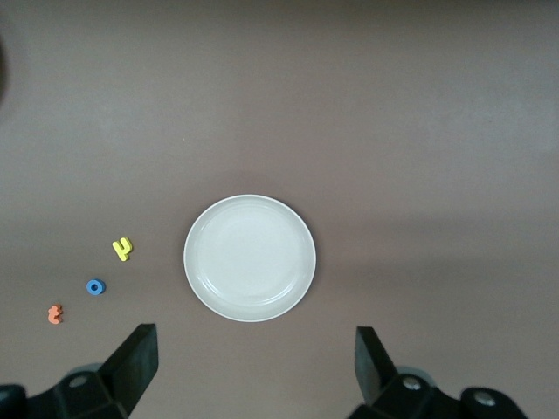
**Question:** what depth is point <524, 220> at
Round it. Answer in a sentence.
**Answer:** The depth is 21 inches.

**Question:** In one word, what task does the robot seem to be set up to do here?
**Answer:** Sorting

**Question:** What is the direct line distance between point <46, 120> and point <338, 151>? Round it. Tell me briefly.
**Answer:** Just about 17 inches.

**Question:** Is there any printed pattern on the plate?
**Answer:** No, the plate looks plain, with no printed pattern.

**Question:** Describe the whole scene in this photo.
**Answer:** A round white plate sits near the middle of a plain greyish-beige surface. To its left are three small pieces: a yellow one, a blue ring-shaped one and an orange one. Two black gripper fingers reach in from the bottom edge.

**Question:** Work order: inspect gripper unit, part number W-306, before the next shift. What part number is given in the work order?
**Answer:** W-306

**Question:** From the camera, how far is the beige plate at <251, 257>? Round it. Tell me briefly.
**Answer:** Approximately 21 inches.

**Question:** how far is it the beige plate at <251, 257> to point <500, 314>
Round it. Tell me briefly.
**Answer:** Somewhere around 16 inches.

